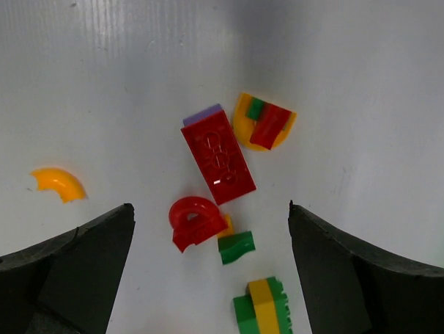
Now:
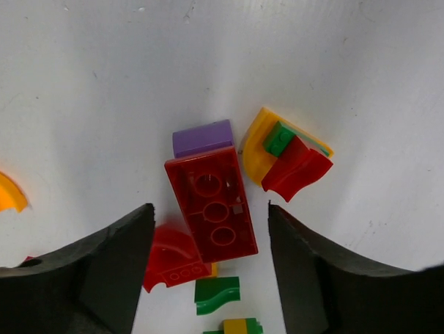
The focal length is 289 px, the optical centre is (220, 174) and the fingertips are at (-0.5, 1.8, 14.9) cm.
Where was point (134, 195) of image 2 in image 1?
[161, 175]
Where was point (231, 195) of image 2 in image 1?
[228, 147]
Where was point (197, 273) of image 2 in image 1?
[217, 228]
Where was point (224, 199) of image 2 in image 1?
[224, 150]
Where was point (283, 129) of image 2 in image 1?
[256, 100]
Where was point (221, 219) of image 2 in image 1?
[225, 166]
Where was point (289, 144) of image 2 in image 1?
[261, 109]
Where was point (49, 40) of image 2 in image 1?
[96, 71]
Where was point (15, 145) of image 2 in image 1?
[75, 149]
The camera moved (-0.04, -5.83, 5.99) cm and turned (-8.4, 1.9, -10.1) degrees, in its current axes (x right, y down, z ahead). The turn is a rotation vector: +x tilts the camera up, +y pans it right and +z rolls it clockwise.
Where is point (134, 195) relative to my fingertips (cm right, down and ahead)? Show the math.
Same point in image 1: (161, 175)
Lens distortion: small
With the camera's turn undone = (161, 175) rotated by (8.4, -1.9, 10.1) degrees = (155, 121)
Disparity in y = 121 − 195 = -74 px
Pixels from centre = 121 − 174 = -53 px
Depth = (focal length × move down − pixels from centre × move ahead) ÷ disparity = (289 × (-5.83) − (-53) × 5.99) ÷ (-74) = (-1684.87 − (-317.47)) ÷ (-74) = -1367.4 ÷ (-74) = 18.5 cm
Right of the camera = (x − centre x) × depth ÷ focal length = (134 − 220) × 18.5 ÷ 289 = -5.5 cm
Down from the camera = (y − centre y) × depth ÷ focal length = (195 − 174) × 18.5 ÷ 289 = 1.3 cm
Offset = (right, down, depth) − fingertips = (-5.5, 1.3, 18.5) − (-0.5, 1.8, 14.9) = (-5.0, -0.5, 3.6) cm
Is that point where the fingertips would close? no
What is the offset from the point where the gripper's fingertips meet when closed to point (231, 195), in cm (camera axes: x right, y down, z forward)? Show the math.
Same point in image 1: (228, 147)
Lens distortion: small
With the camera's turn undone = (228, 147) rotated by (8.4, -1.9, 10.1) degrees = (227, 105)
Disparity in y = 105 − 195 = -90 px
Pixels from centre = 105 − 174 = -69 px
Depth = (focal length × move down − pixels from centre × move ahead) ÷ disparity = (289 × (-5.83) − (-69) × 5.99) ÷ (-90) = (-1684.87 − (-413.31)) ÷ (-90) = -1271.56 ÷ (-90) = 14.1 cm
Right of the camera = (x − centre x) × depth ÷ focal length = (231 − 220) × 14.1 ÷ 289 = 0.5 cm
Down from the camera = (y − centre y) × depth ÷ focal length = (195 − 174) × 14.1 ÷ 289 = 1.0 cm
Offset = (right, down, depth) − fingertips = (0.5, 1.0, 14.1) − (-0.5, 1.8, 14.9) = (1.0, -0.8, -0.8) cm
Is that point where the fingertips would close? maybe
